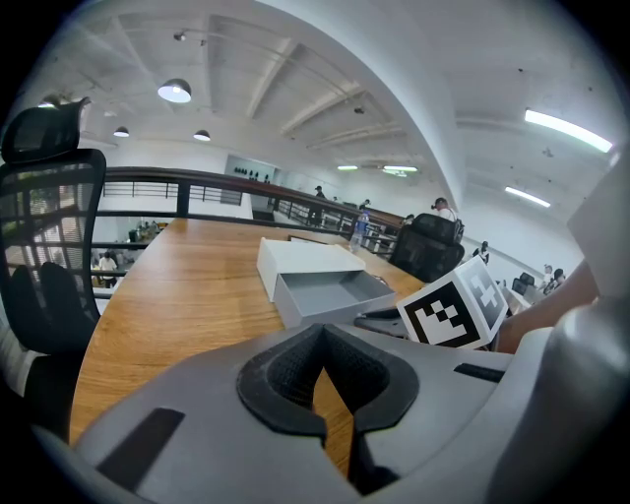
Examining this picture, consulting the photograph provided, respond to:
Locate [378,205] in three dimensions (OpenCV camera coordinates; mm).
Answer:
(2303, -1752, 5357)

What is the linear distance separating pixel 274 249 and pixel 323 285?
0.150m

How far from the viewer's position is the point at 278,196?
86.0 cm

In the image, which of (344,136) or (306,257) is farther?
(344,136)

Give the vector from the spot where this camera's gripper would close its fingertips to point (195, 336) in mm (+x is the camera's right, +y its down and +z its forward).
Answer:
(-173, 61, 40)

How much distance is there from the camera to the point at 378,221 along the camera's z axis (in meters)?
1.497

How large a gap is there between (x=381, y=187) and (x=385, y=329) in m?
6.147

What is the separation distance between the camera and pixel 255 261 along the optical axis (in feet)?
1.294

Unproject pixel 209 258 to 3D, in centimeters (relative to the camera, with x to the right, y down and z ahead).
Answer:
(-27.9, 2.0, 33.1)

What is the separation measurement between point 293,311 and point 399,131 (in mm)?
4525

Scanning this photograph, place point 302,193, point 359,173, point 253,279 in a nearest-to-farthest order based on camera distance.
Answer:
point 253,279 < point 302,193 < point 359,173

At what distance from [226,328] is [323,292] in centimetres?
21.3

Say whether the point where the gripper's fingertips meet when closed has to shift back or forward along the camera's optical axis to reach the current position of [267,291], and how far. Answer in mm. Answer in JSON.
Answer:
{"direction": "forward", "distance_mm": 174}

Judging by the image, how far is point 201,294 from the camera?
0.717ft

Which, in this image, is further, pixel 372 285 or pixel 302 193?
pixel 302 193

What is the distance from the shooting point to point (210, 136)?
3.642 metres

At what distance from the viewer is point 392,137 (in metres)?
3.254

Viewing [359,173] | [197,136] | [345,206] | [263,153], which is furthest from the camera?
[359,173]

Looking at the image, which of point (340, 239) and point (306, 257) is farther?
point (340, 239)

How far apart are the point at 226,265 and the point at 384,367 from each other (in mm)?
376

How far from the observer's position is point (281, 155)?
5165mm

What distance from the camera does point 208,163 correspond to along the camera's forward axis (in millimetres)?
4151

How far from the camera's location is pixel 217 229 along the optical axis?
1.748ft

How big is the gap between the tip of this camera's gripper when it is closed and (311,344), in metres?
0.025

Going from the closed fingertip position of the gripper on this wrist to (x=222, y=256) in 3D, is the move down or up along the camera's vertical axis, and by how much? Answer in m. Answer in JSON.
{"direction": "up", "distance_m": 0.038}

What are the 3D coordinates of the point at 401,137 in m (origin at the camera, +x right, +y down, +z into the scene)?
(2.187, -3.011, 3.077)

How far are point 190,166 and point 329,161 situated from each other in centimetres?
543.4
